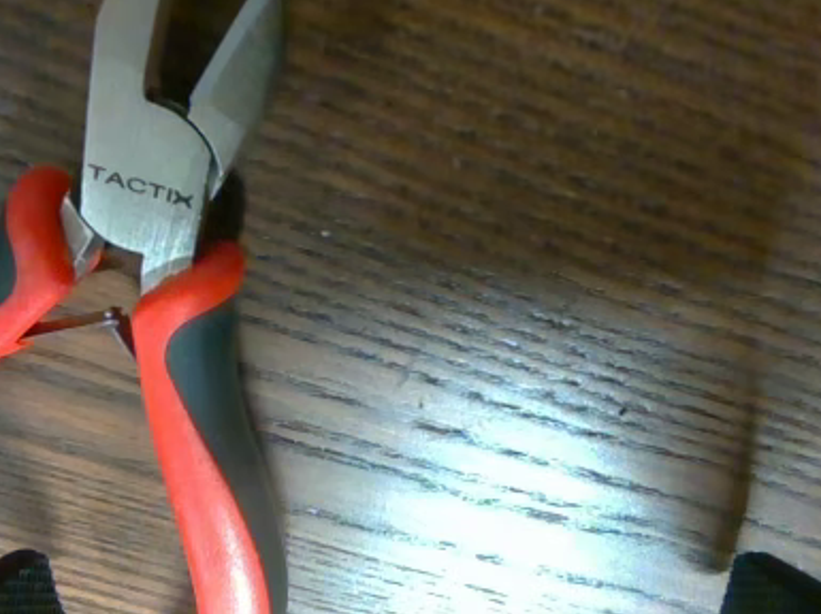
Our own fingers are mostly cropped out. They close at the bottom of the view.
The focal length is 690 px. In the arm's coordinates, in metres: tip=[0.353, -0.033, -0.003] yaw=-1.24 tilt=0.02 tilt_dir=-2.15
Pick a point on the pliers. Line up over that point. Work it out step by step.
Pliers: at (163, 146)
Where the gripper would land: (384, 547)
Error right in the picture ≈ -0.022 m
Error up in the picture ≈ 0.060 m
Picture right, in the arm's axes = (cos(yaw), sin(yaw)) = (cos(-1.24), sin(-1.24)) = (0.325, -0.946)
Picture up, in the arm's axes = (-sin(yaw), cos(yaw)) = (0.946, 0.325)
Move = error right * picture right + error up * picture up = -0.022 * (0.325, -0.946) + 0.060 * (0.946, 0.325) = (0.050, 0.040) m
Target = tip + move = (0.353, -0.033) + (0.050, 0.040) = (0.403, 0.007) m
Distance to move = sqrt(0.050^2 + 0.040^2) = 0.064 m
Already lined up (within 0.02 m)? 0.064 >= 0.02, so no
